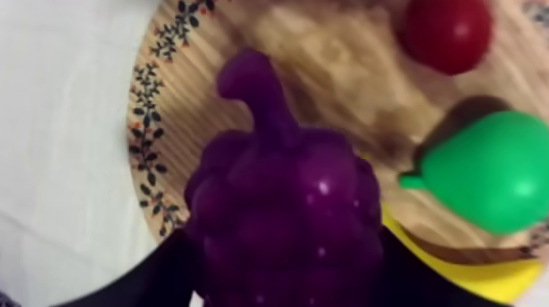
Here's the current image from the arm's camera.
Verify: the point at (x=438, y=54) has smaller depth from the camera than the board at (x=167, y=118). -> Yes
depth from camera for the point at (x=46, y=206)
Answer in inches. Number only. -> 10.3
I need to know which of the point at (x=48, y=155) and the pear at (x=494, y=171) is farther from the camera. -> point at (x=48, y=155)
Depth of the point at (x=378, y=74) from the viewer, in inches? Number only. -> 7.6
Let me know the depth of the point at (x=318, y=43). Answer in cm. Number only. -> 19.3
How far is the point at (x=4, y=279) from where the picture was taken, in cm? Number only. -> 29.9
